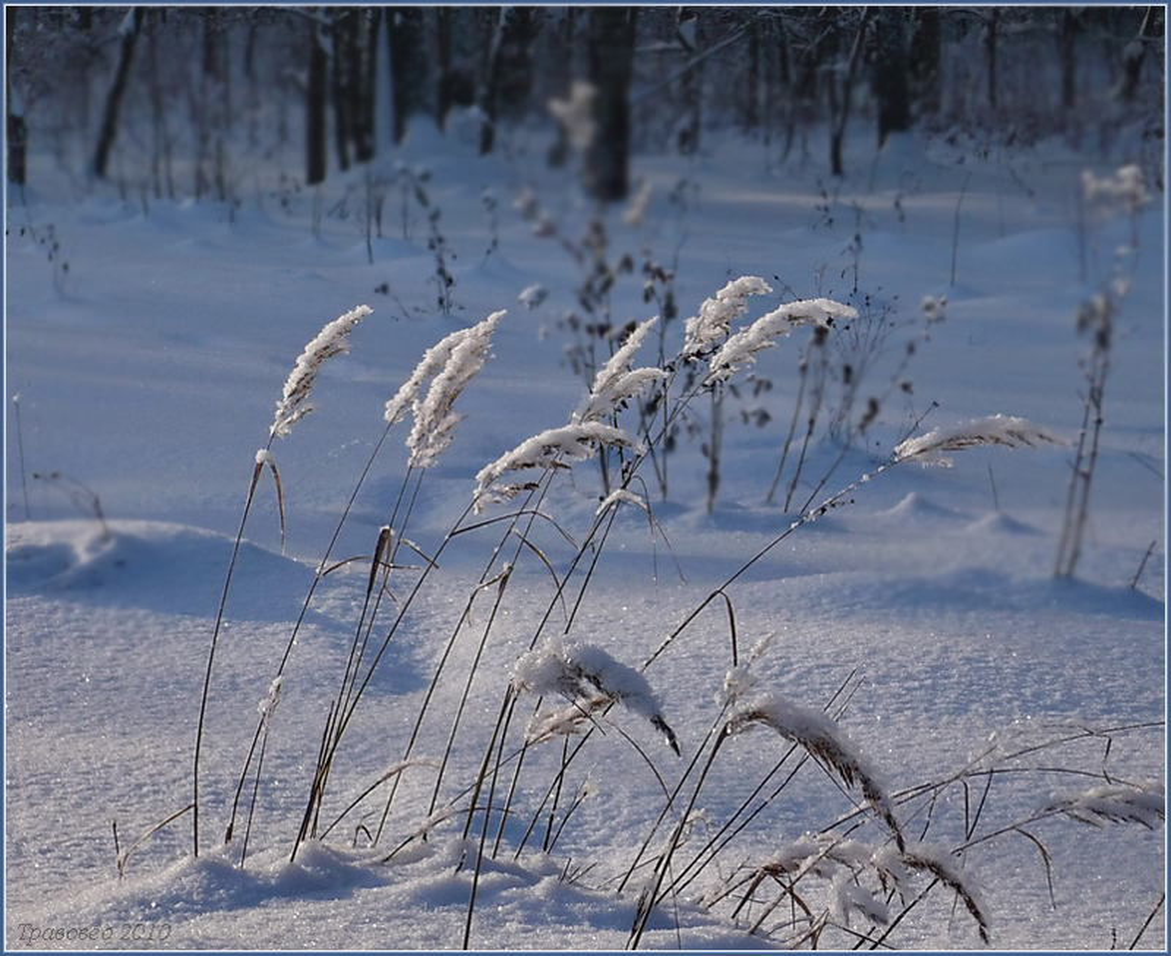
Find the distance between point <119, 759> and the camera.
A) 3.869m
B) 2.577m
B
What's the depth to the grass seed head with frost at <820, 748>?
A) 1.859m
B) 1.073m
A
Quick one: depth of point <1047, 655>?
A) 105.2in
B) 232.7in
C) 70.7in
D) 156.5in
A
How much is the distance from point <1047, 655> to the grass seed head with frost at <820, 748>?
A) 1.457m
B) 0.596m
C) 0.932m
C
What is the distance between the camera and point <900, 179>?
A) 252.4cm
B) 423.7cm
A
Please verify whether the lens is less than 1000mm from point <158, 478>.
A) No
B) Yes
A
